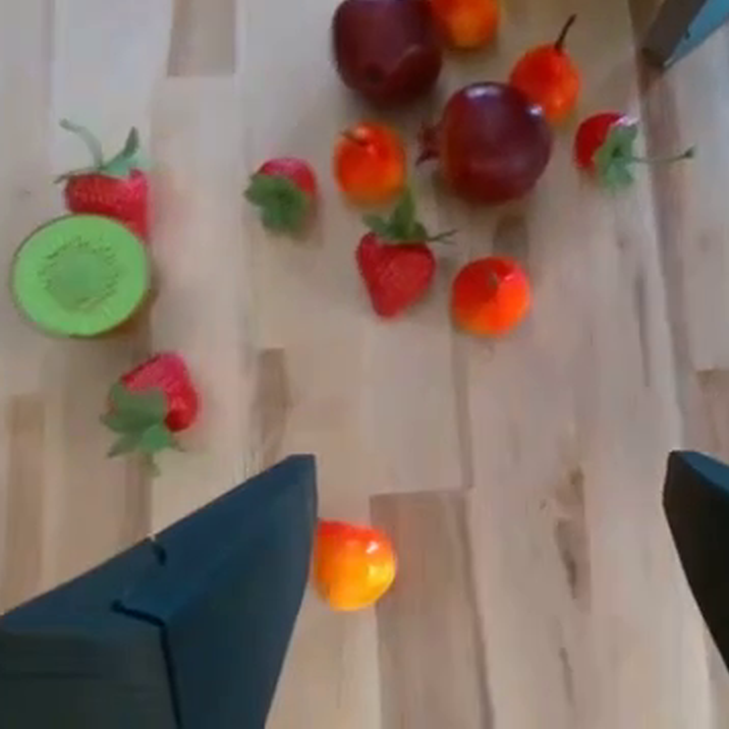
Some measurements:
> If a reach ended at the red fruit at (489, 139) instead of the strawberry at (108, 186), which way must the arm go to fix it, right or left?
left
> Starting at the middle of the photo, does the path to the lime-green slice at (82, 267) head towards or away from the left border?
towards
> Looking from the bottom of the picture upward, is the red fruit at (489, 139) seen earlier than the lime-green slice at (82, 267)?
no
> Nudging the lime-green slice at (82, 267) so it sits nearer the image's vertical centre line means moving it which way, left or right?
right
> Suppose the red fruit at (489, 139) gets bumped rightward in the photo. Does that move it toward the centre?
no
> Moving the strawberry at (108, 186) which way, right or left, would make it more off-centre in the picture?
left
